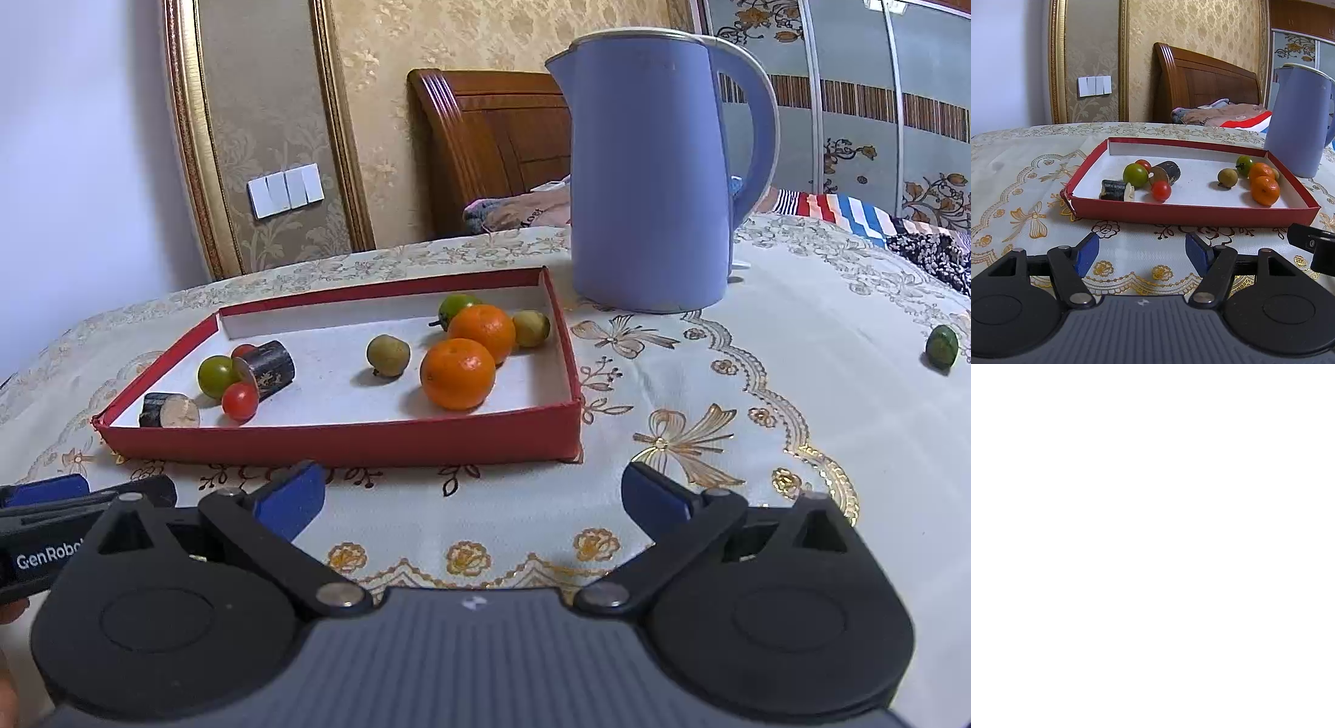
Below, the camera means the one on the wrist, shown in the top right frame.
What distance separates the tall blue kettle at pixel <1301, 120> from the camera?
0.339 metres
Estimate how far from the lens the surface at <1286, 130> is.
0.370 metres
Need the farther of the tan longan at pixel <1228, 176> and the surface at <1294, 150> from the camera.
The surface at <1294, 150>
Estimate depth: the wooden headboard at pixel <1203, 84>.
1.385 metres
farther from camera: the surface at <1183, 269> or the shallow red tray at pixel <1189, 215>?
The shallow red tray at pixel <1189, 215>
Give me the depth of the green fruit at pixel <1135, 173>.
0.283 metres
